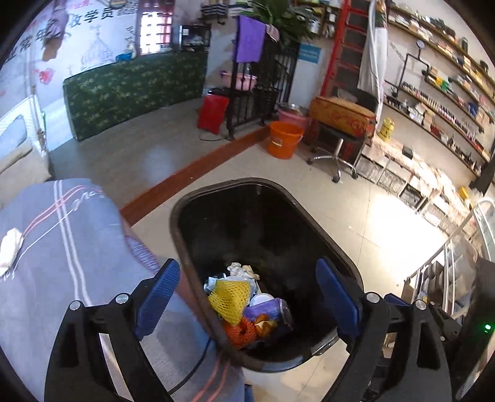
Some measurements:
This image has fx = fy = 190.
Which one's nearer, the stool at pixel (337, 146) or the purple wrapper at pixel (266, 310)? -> purple wrapper
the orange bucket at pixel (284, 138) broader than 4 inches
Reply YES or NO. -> YES
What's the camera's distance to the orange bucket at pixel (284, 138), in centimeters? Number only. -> 141.7
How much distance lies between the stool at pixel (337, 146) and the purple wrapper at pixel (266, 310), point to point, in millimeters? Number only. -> 1489
